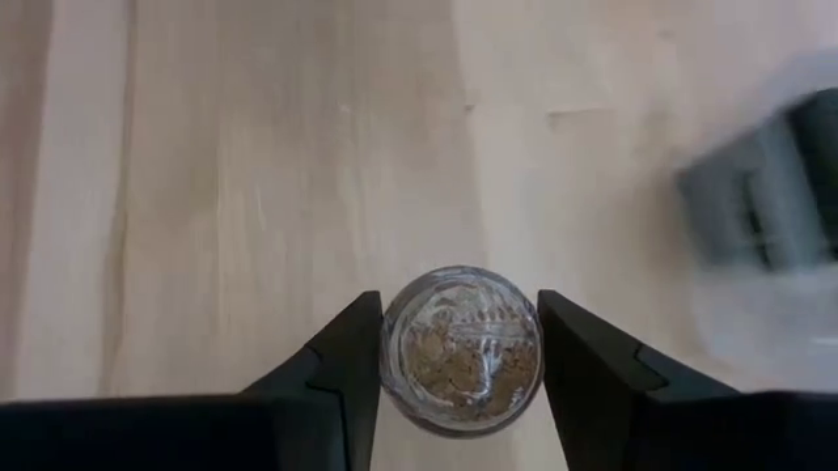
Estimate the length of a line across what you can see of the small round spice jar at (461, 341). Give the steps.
True span ≈ 3.7 cm
Opposite edges: (461, 266), (461, 437)
Apparent span = 437 − 266 = 171 px
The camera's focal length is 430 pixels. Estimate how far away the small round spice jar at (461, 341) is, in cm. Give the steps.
Depth = focal length × true span ÷ apparent span = 430 × 3.7 ÷ 171 = 9.3 cm
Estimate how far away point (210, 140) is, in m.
0.233
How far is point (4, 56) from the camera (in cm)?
23.7
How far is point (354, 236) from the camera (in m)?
0.226
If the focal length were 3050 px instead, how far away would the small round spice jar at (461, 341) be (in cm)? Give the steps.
Depth = focal length × true span ÷ apparent span = 3050 × 3.7 ÷ 171 = 66.0 cm
